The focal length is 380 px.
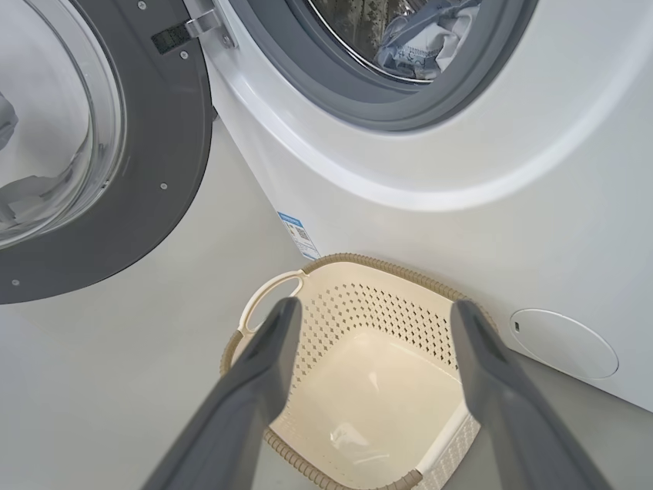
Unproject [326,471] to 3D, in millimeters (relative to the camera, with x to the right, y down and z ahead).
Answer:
(1, 238, 397)

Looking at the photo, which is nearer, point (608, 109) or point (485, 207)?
point (608, 109)

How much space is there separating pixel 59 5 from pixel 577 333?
1.758ft

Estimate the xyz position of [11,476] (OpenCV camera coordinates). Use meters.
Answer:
(-0.467, 0.344, 0.585)

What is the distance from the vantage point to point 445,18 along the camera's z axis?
1.055 feet

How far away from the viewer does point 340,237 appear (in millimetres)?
525

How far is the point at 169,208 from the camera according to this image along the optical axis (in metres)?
0.487

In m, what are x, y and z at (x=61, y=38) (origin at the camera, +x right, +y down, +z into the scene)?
(-0.236, -0.184, 0.353)

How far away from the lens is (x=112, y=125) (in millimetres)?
403

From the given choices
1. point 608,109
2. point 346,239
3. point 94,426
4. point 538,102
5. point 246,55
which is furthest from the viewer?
point 94,426

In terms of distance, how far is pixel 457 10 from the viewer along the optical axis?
312 millimetres

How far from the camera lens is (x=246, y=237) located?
2.737 feet

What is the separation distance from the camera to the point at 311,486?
413 millimetres

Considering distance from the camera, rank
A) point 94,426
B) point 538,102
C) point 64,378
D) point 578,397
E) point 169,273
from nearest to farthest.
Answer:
point 538,102, point 578,397, point 94,426, point 64,378, point 169,273

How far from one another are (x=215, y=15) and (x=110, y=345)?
0.613m

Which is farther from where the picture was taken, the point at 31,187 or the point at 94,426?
the point at 94,426

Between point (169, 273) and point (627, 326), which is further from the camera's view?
point (169, 273)

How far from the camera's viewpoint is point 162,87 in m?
0.414

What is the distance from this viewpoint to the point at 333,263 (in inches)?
19.27

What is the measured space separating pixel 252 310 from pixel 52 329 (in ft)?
2.033

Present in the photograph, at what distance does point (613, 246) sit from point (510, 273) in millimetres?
98

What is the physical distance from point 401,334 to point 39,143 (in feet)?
1.474

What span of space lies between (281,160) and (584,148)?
359 millimetres
